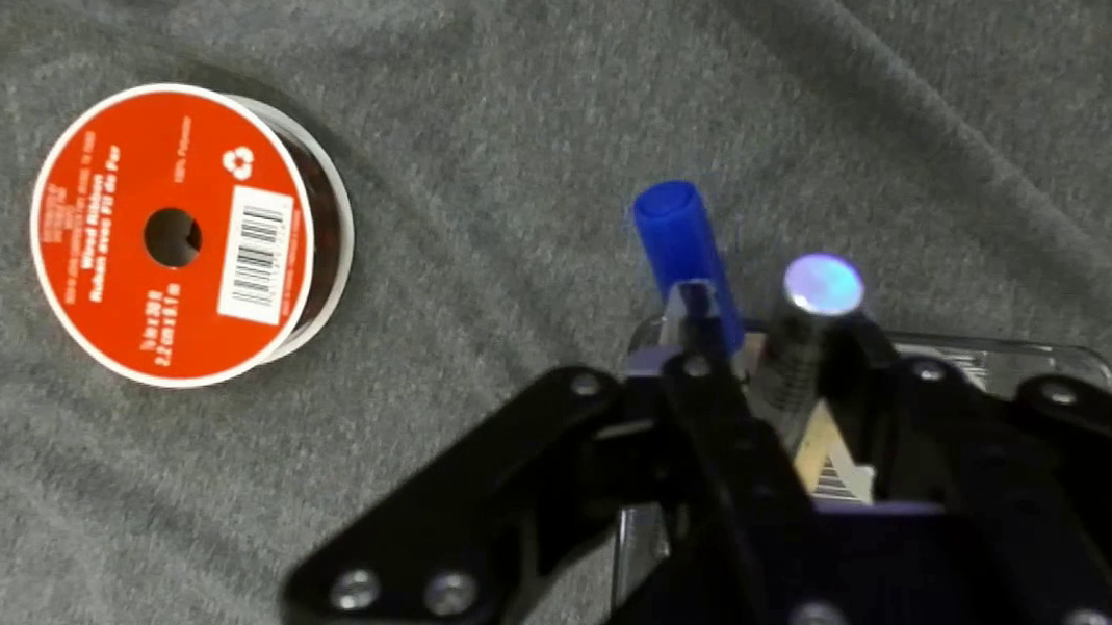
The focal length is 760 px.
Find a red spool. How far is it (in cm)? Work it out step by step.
Location: (215, 239)
Endpoints: (44, 290), (332, 170)
Apparent size = sqrt((332 - 44)^2 + (290 - 170)^2) = 312 px
Physical size: about 10.6 cm
Depth = focal length * physical size / apparent size = 760 * 10.6 / 312 = 25.8 cm
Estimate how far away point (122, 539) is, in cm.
30.0
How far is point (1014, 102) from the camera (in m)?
0.257
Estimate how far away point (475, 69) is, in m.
0.270
